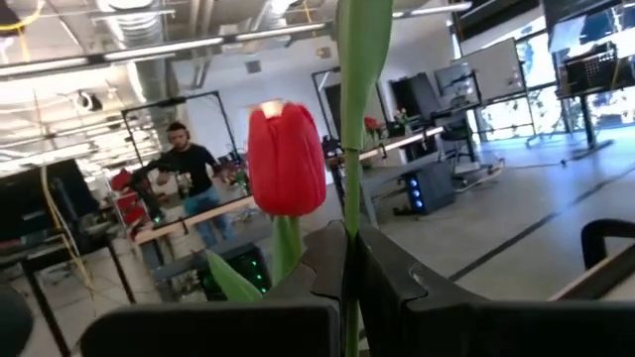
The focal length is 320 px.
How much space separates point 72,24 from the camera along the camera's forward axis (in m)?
3.327

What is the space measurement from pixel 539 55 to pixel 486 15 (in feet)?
3.036

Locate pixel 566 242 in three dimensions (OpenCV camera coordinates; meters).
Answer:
(1.654, 0.411, 2.143)

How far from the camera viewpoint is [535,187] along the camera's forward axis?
10.633 feet

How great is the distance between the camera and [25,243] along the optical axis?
2214 millimetres

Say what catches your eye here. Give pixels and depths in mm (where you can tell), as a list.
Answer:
- green stem [349,154]
- red tulip [286,158]: 129 mm

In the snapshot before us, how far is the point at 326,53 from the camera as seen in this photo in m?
4.633

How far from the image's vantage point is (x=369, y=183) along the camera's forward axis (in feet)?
10.770

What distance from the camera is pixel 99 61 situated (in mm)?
3483

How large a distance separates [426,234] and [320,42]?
10.303 feet

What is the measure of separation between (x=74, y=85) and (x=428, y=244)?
13.850ft

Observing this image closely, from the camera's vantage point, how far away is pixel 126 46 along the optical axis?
12.302 ft

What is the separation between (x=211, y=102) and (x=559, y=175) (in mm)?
3885

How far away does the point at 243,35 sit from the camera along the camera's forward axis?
4017 millimetres

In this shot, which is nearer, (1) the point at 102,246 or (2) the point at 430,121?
(1) the point at 102,246

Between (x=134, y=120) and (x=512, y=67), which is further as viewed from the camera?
(x=512, y=67)

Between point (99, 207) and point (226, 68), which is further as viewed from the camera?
point (226, 68)

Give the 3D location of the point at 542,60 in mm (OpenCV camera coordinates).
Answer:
(2948, -1606, 4230)
